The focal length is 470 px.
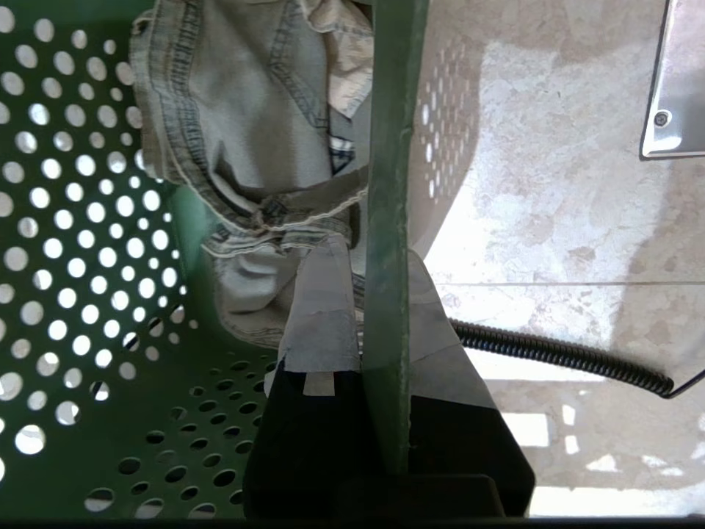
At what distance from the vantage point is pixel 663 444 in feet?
1.887

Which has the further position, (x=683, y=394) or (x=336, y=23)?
(x=683, y=394)

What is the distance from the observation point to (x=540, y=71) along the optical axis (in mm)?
449

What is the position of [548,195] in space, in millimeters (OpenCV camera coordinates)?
(196, -69, 490)

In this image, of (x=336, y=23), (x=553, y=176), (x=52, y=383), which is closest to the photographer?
(x=52, y=383)

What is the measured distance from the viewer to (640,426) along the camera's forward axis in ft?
1.875

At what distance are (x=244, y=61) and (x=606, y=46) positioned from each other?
32.1 centimetres

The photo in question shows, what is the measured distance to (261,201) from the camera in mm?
406

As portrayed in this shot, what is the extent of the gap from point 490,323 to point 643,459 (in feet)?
0.828

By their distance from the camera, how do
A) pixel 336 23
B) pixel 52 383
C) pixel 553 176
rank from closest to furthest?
pixel 52 383
pixel 336 23
pixel 553 176

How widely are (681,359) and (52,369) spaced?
602 mm

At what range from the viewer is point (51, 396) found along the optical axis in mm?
275

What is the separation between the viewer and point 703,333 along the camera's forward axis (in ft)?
1.718

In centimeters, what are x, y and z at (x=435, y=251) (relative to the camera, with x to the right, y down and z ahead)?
(8.9, -1.4, 52.6)

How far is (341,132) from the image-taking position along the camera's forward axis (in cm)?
41.4

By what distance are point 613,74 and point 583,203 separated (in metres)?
0.120

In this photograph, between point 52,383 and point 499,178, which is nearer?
point 52,383

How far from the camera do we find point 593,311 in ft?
1.758

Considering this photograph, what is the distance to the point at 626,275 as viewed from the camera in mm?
514

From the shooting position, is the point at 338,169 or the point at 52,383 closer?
the point at 52,383

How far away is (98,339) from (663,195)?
52.0 cm

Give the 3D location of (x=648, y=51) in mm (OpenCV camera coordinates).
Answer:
(260, -187, 434)

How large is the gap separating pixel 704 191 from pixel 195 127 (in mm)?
474
